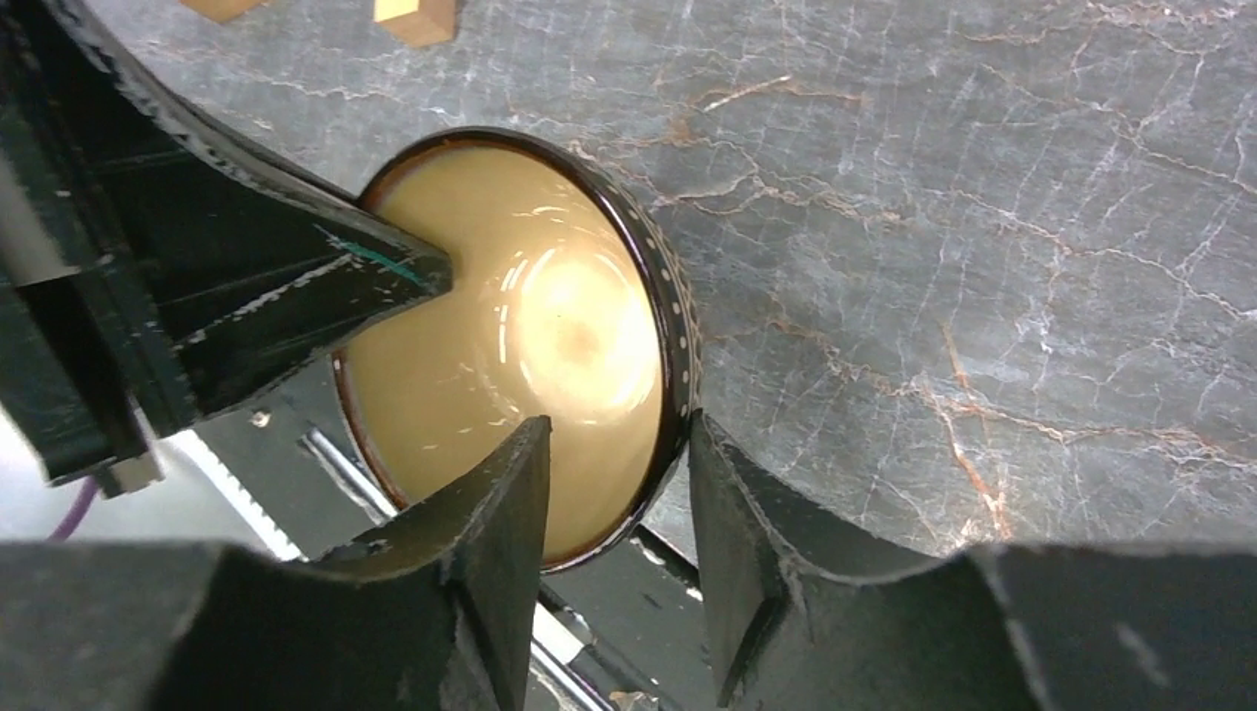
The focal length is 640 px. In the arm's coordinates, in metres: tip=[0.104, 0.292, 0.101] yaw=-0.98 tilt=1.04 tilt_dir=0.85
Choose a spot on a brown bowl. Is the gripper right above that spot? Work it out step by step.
Brown bowl: at (556, 336)
Spot straight below the gripper: (651, 428)
Error right in the picture: about -0.033 m
Error up in the picture: about 0.027 m
Picture right, in the arm's axes = (cos(yaw), sin(yaw)) = (cos(-0.98), sin(-0.98)) = (0.557, -0.830)
Picture up, in the arm's axes = (-sin(yaw), cos(yaw)) = (0.830, 0.557)
Move = error right * picture right + error up * picture up = -0.033 * (0.557, -0.830) + 0.027 * (0.830, 0.557) = (0.004, 0.042) m
Target = tip + move = (0.104, 0.292) + (0.004, 0.042) = (0.108, 0.334) m
Distance to move = sqrt(0.004^2 + 0.042^2) = 0.042 m
Lined up (within 0.02 m)? 0.042 >= 0.02, so no
